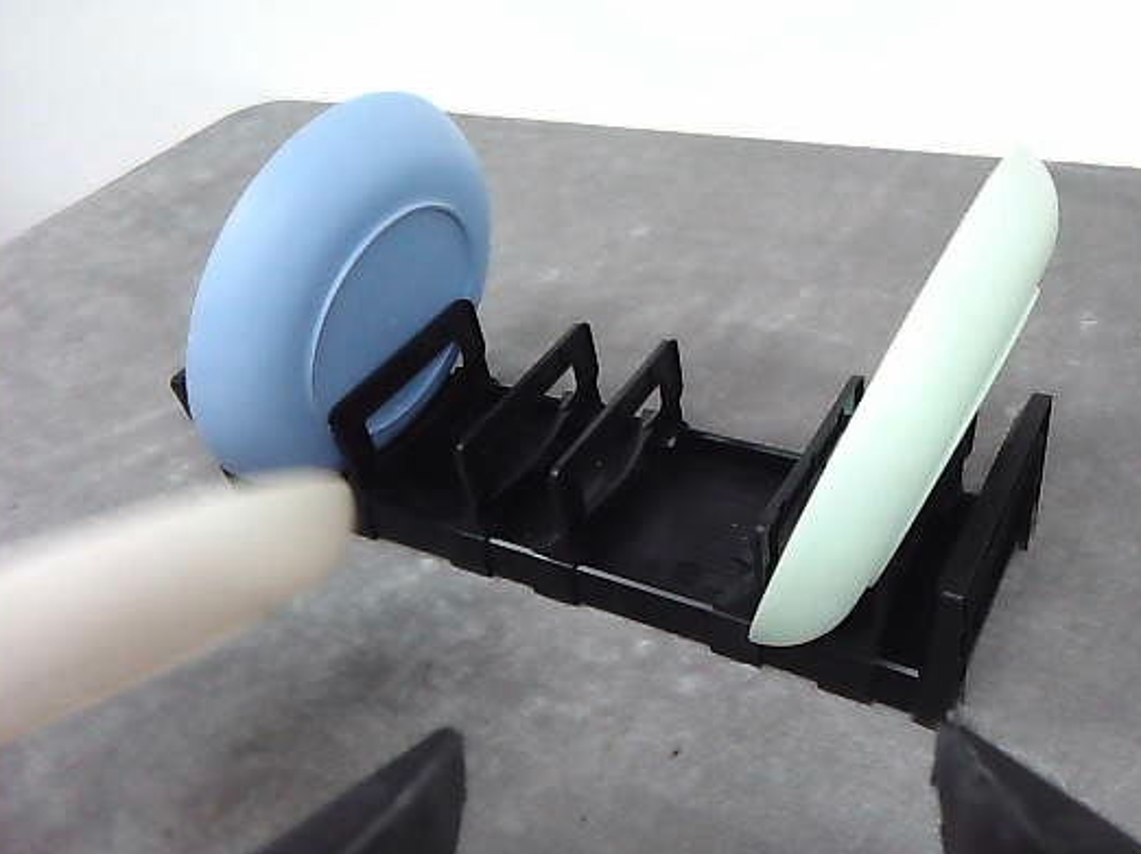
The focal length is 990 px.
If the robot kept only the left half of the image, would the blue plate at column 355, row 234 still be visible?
Yes
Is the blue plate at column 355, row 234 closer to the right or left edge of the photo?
Left
